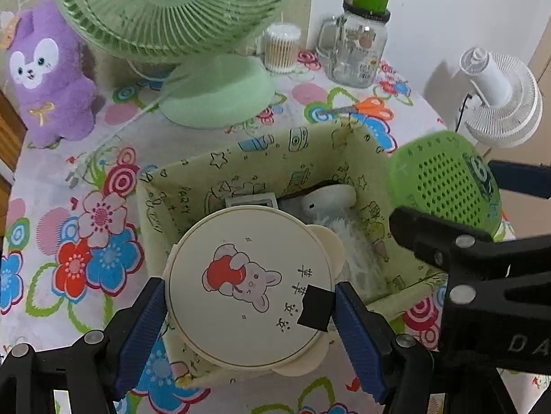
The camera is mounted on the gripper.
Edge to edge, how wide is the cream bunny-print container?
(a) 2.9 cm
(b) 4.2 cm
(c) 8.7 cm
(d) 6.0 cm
d
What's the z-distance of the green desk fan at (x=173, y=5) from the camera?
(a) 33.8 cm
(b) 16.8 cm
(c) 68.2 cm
b
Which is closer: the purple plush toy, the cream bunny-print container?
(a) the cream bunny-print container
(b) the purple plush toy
a
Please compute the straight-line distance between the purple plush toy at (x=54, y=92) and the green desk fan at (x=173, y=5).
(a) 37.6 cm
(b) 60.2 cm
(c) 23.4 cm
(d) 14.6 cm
c
